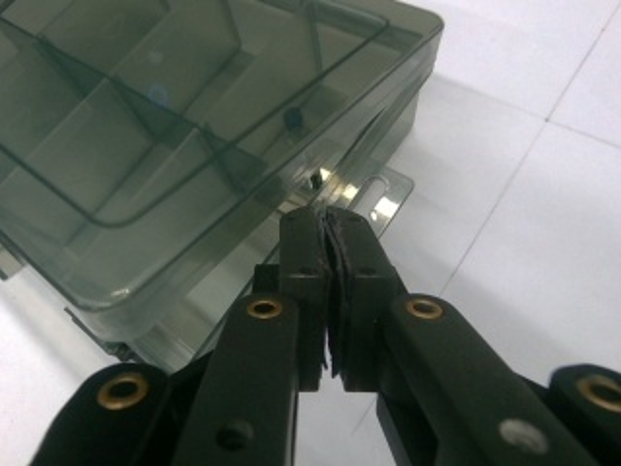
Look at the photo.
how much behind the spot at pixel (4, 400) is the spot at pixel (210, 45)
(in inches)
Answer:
1.4 inches
